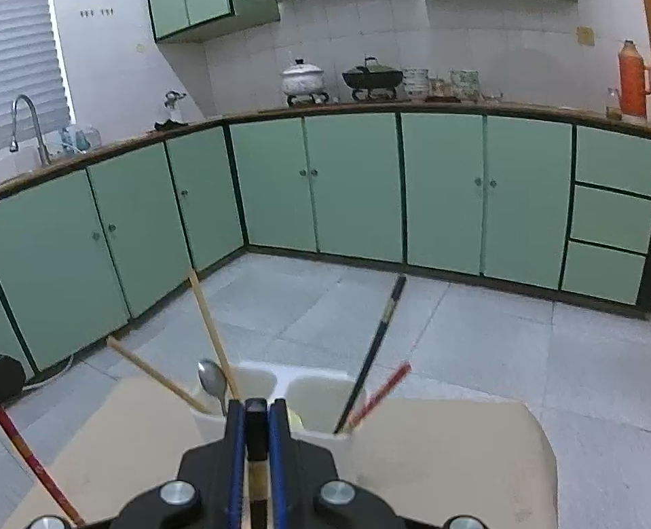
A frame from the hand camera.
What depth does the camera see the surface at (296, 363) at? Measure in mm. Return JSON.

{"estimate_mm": 1383}

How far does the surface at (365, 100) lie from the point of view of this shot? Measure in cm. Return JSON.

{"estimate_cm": 186.9}

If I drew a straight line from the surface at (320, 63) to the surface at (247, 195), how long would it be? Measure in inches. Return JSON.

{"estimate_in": 35.1}

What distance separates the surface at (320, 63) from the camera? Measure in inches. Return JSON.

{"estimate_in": 87.1}

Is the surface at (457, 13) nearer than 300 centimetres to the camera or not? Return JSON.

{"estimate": true}

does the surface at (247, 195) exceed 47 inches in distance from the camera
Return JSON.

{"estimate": true}

